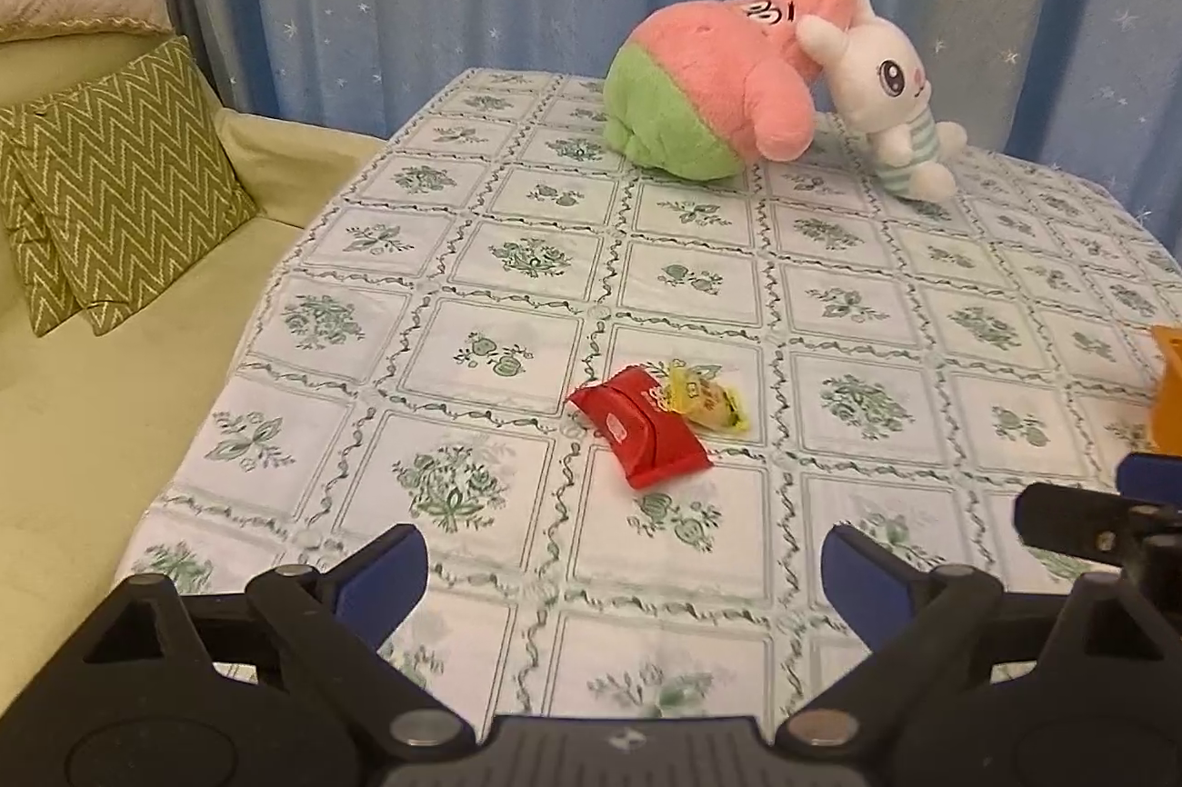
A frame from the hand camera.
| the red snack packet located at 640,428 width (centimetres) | 3.1 |
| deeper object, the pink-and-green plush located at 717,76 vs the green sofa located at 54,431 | green sofa |
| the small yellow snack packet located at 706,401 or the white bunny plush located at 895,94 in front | small yellow snack packet |
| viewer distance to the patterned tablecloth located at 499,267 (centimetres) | 39.6 |
